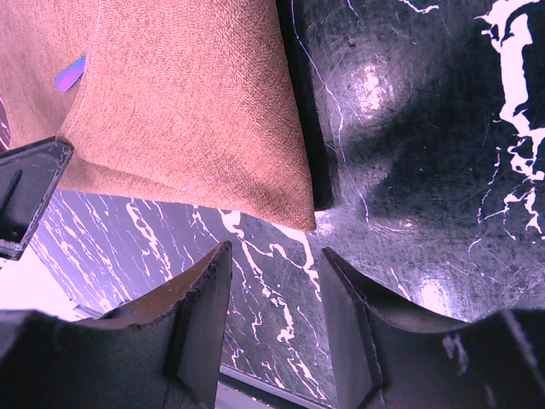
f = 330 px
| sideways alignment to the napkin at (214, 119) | 1.1 inches left. |
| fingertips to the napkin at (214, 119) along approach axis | 2.2 inches. |
